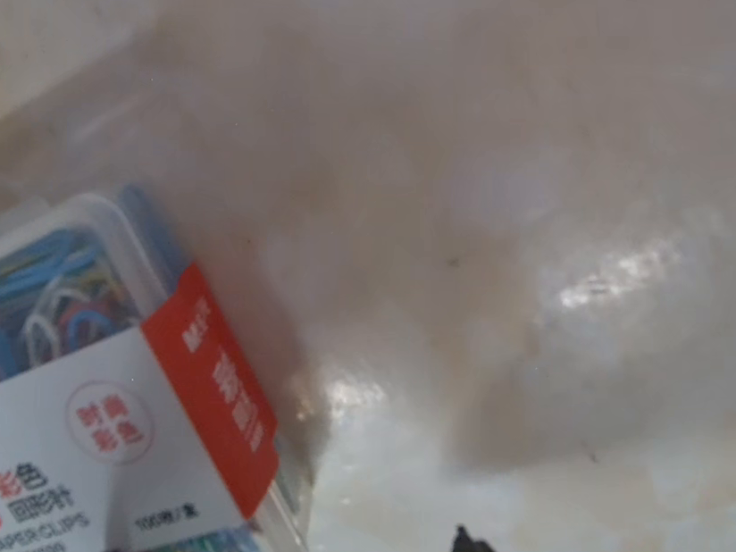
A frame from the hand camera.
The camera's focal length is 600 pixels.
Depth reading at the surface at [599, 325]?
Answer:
10.3cm
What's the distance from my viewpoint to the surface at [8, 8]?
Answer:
8.8cm
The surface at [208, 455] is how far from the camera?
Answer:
9.0cm
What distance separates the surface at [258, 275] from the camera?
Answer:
10.3cm
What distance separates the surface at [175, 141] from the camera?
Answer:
9.5cm
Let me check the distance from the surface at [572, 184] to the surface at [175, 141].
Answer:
6.3cm
